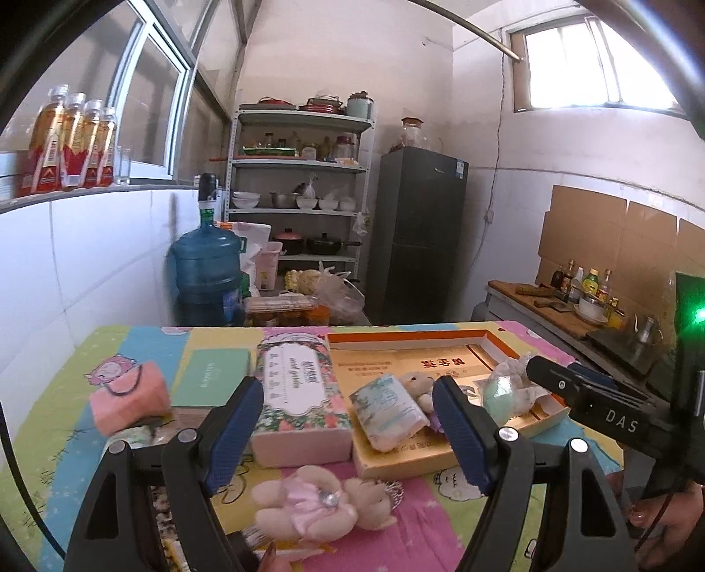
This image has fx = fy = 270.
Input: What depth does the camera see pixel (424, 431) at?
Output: 0.264 m.
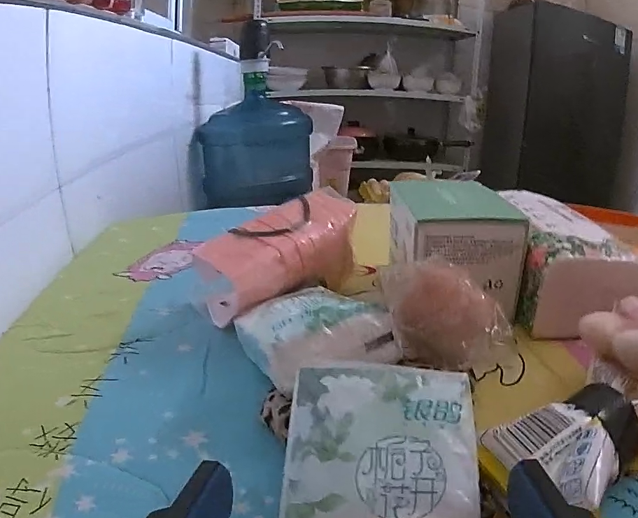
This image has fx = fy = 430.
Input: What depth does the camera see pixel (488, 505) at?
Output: 0.114 m.
